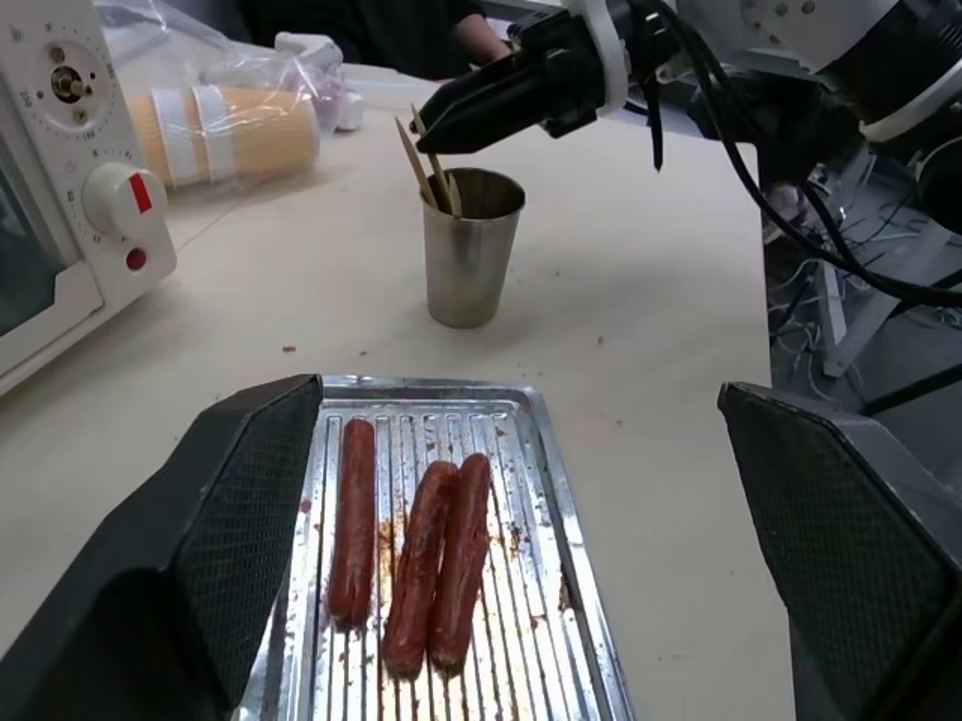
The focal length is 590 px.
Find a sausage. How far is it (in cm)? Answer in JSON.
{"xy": [406, 634], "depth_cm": 22.1}
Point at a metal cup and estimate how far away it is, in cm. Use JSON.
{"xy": [466, 248], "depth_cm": 33.3}
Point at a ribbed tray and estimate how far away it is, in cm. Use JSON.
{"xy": [543, 661], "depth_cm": 22.5}
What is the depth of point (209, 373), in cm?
33.0
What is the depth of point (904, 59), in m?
0.285
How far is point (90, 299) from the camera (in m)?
0.296
